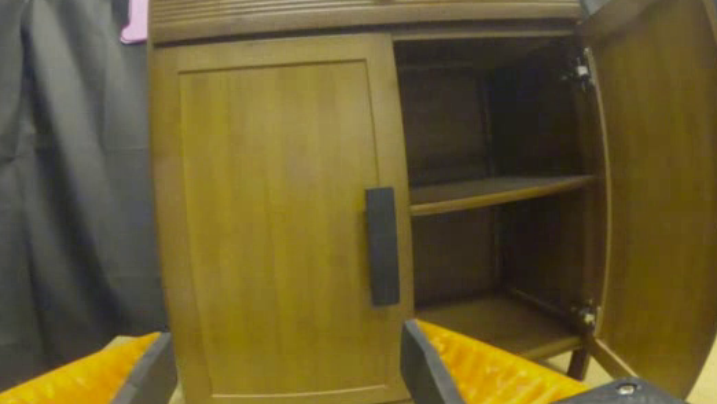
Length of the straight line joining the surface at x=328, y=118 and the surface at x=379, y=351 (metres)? approx. 0.306 m
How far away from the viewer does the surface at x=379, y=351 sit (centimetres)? approx. 49.2 cm
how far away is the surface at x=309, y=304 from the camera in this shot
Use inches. approx. 18.2 in
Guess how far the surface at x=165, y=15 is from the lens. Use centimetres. approx. 36.3 cm
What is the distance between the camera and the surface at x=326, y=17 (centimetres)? approx. 40.5 cm
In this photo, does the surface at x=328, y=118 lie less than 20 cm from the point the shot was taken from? no
